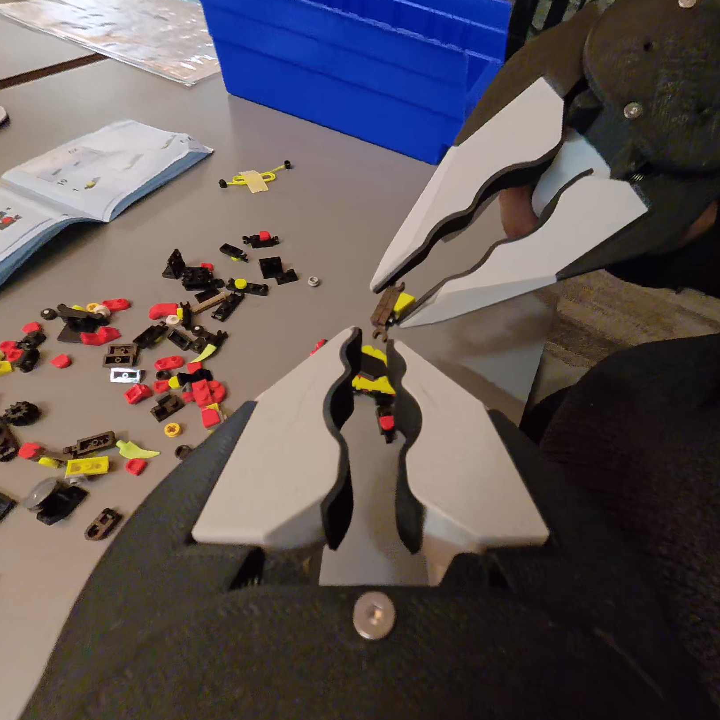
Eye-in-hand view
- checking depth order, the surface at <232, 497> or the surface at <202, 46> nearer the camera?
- the surface at <232, 497>
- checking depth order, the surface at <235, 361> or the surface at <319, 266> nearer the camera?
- the surface at <235, 361>
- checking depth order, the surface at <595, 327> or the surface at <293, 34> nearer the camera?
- the surface at <293, 34>
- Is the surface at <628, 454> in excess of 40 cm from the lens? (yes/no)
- no
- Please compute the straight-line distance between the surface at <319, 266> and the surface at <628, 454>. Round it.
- 24 cm
